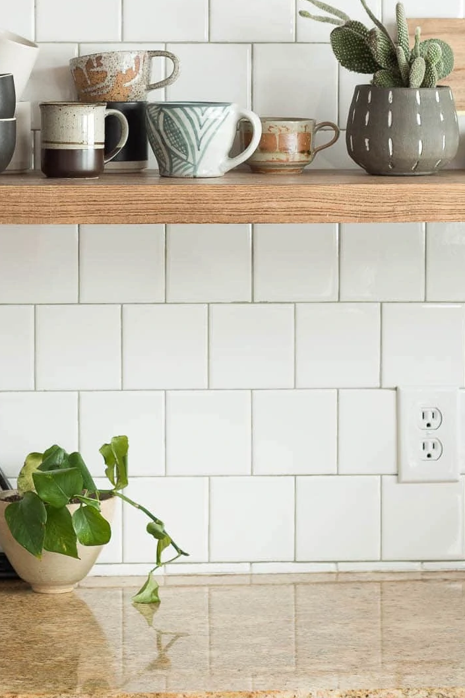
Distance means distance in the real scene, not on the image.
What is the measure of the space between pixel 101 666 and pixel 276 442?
1.74 ft

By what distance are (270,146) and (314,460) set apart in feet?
1.66

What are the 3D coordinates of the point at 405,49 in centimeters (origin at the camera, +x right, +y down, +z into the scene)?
(24, -41, 190)

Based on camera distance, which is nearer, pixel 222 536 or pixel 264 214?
pixel 264 214

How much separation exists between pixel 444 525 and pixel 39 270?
726 millimetres

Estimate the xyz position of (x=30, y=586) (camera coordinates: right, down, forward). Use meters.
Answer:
(-0.29, 0.34, 2.04)

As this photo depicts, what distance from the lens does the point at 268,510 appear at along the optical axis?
2.15 metres

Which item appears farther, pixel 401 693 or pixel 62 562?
pixel 62 562

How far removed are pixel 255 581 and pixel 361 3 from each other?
86 centimetres

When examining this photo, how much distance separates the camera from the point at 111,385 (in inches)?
83.2

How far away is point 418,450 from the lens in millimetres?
2170

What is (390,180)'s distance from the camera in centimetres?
186

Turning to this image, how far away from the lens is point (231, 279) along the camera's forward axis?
83.1 inches

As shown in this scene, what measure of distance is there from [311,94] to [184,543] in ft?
2.30

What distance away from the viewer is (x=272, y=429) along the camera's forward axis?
2.15 m

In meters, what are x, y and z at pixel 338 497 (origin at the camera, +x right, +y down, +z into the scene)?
(0.16, 0.22, 2.17)

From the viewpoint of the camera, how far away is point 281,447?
2.15 metres

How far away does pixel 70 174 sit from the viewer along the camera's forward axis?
5.99ft

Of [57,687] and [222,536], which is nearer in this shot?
[57,687]

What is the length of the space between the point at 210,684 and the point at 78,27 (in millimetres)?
955

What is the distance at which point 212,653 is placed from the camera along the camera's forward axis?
180 cm
